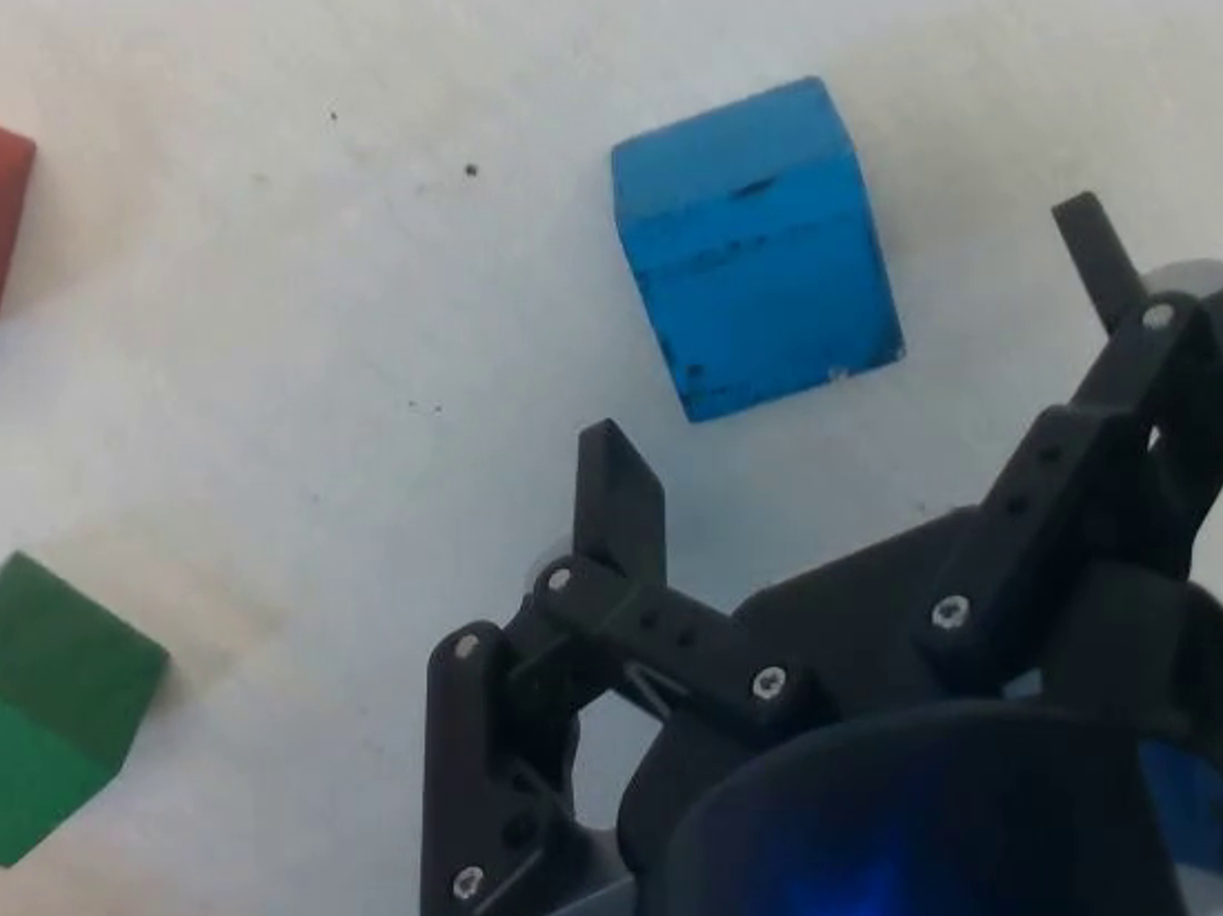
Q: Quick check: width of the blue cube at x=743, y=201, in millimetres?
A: 47 millimetres
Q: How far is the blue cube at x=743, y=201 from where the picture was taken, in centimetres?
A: 26.4 centimetres
